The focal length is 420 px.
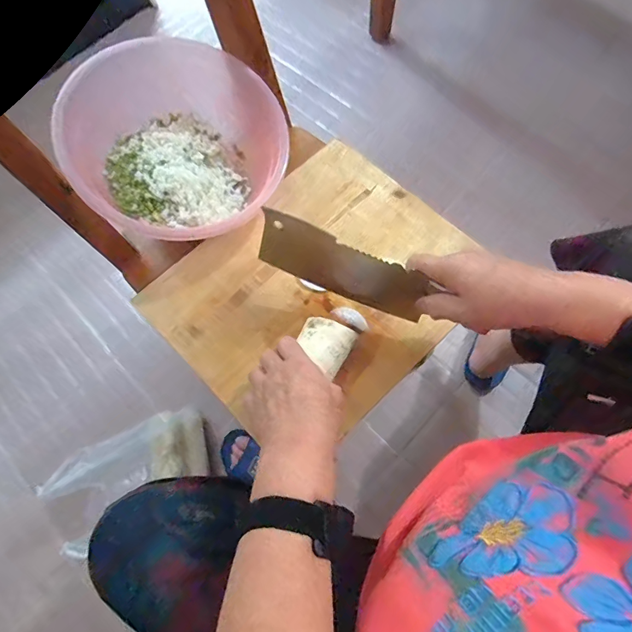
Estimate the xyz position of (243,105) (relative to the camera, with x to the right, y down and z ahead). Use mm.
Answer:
(-105, -303, 603)

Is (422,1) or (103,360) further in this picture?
(422,1)

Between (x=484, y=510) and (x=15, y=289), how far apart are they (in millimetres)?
1193

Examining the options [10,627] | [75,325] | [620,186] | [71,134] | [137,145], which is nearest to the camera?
[71,134]

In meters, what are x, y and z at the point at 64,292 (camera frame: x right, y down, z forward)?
(-0.623, -0.058, 1.039)

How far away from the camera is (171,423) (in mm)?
859

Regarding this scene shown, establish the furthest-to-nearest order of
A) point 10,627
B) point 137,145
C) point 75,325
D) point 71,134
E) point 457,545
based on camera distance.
1. point 75,325
2. point 10,627
3. point 137,145
4. point 71,134
5. point 457,545

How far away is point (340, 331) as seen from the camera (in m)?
0.442

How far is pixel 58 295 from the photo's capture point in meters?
1.041

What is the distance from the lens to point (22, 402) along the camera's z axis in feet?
3.166

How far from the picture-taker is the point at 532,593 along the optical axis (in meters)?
0.209

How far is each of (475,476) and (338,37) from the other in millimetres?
1390

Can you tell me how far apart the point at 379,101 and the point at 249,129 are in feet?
2.182

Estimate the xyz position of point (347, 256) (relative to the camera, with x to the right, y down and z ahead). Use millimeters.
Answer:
(31, -58, 410)

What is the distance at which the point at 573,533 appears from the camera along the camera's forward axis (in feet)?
0.815

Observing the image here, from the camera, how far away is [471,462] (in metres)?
0.391

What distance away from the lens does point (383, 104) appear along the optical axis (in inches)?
45.38

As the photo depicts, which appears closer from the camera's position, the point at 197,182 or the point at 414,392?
the point at 197,182

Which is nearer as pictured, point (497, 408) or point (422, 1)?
point (497, 408)

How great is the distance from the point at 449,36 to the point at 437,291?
1.742m

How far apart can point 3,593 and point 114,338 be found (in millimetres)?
543

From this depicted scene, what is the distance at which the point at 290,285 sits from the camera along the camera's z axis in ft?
1.713

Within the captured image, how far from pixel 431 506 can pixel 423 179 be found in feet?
3.273
